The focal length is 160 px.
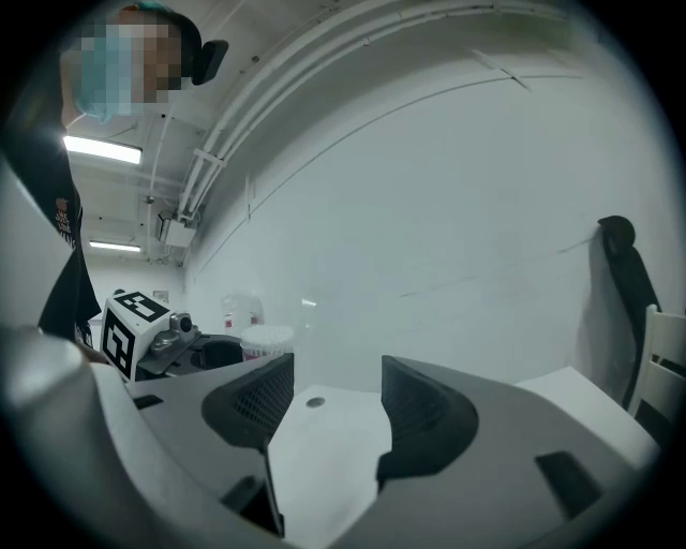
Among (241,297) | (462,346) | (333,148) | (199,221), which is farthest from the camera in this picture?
(199,221)

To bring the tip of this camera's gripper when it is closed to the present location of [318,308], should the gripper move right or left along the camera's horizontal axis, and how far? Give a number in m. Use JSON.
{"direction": "left", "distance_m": 0.123}

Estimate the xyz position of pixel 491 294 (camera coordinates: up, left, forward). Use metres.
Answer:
(-0.076, -0.584, 0.495)

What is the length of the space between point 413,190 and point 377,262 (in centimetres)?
38.8

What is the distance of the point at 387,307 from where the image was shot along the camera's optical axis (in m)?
0.72

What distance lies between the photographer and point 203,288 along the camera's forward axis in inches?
89.33

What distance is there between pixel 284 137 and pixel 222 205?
141.4cm

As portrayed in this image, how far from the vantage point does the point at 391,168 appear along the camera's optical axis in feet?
2.43

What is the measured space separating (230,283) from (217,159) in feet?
4.45

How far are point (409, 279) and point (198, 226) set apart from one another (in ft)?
12.68

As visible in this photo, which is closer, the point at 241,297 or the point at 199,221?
the point at 241,297

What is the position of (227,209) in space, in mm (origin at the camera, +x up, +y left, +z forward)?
(880, 1527, 1836)

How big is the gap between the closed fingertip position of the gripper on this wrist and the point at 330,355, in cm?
85.7

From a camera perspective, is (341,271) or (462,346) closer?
(462,346)

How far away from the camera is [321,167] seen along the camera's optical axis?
3.280 feet

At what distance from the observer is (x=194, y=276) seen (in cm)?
268.4

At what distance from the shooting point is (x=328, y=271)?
905 millimetres

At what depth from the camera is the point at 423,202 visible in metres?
0.66

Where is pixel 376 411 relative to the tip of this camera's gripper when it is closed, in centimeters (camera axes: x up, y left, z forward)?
(-33.7, -10.9, 27.1)

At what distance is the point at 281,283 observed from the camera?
3.674ft

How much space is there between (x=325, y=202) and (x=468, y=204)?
0.77 metres

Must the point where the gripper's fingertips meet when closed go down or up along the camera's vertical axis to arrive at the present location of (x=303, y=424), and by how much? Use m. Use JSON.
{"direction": "down", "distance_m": 0.376}

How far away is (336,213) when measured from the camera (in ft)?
2.97

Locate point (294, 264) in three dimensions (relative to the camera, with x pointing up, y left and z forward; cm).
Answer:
(7.1, 31.4, 105.7)

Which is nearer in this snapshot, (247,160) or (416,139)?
(416,139)

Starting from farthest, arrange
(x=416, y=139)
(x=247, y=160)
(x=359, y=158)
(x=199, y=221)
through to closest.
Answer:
1. (x=199, y=221)
2. (x=247, y=160)
3. (x=359, y=158)
4. (x=416, y=139)

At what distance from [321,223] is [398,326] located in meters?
0.72
